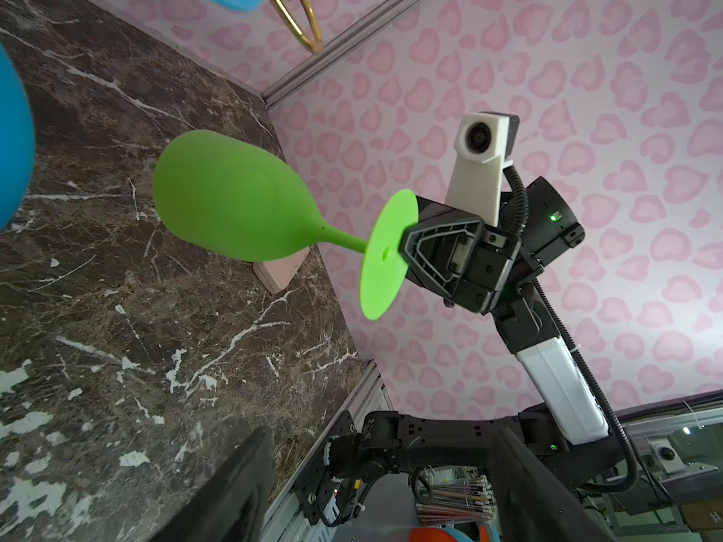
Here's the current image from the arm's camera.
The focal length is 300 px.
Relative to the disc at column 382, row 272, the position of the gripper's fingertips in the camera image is lower.
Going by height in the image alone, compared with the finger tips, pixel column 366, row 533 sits lower.
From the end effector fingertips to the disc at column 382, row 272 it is 96mm.
